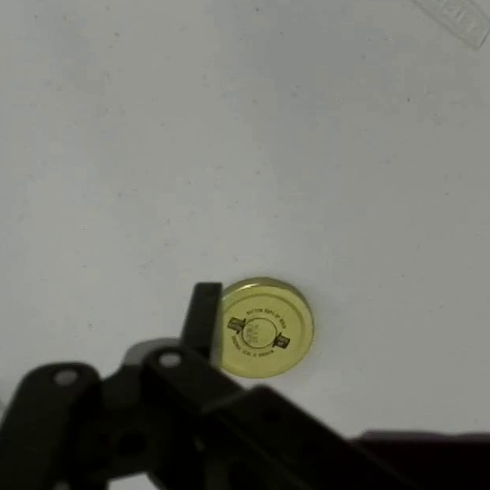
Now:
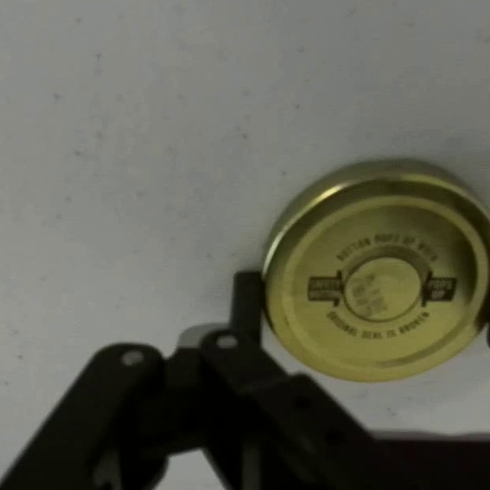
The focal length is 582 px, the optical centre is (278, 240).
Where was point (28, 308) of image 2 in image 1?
[108, 297]
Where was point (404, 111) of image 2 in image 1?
[305, 263]
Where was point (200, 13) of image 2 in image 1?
[240, 204]
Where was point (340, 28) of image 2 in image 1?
[290, 226]
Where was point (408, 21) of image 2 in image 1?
[315, 232]
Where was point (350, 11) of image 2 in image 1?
[295, 221]
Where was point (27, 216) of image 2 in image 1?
[132, 257]
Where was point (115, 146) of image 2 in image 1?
[185, 240]
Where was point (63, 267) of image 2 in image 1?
[135, 283]
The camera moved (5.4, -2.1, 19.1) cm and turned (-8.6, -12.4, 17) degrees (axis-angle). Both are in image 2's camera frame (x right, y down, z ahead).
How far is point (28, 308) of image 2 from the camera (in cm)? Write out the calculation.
In image 1: (108, 297)
Lens distortion: small
With the camera's turn undone = (108, 297) rotated by (8.6, 12.4, -17) degrees = (248, 237)
Shift in x = 248 - 28 = 220 px
Pixels from centre = 248 - 278 = -30 px
Depth = (focal length * move right - pixels from centre * move ahead) / shift = (582 * 5.4 - (-30) * 19.1) / 220 = (3142.8 - (-573)) / 220 = 3715.8 / 220 = 16.9 cm
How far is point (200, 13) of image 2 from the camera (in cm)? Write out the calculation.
In image 1: (240, 204)
Lens distortion: small
With the camera's turn undone = (240, 204) rotated by (8.6, 12.4, -17) degrees = (343, 109)
Shift in x = 343 - 200 = 143 px
Pixels from centre = 343 - 278 = 65 px
Depth = (focal length * move right - pixels from centre * move ahead) / shift = (582 * 5.4 - 65 * 19.1) / 143 = (3142.8 - 1241.5) / 143 = 1901.3 / 143 = 13.3 cm
